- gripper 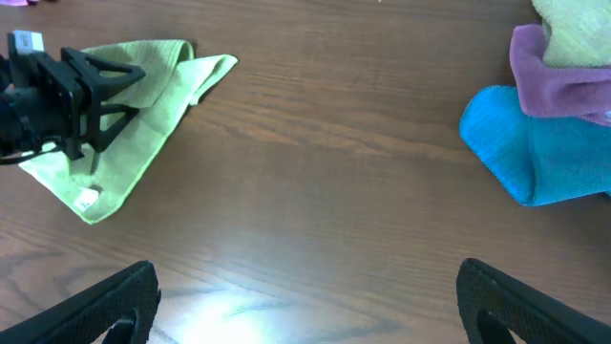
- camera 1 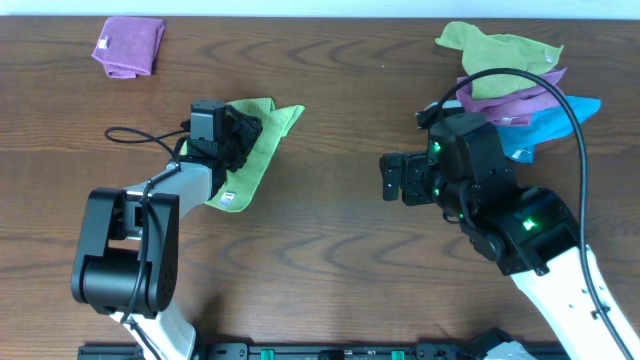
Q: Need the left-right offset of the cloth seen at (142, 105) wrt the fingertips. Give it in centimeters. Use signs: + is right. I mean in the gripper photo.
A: -21.3
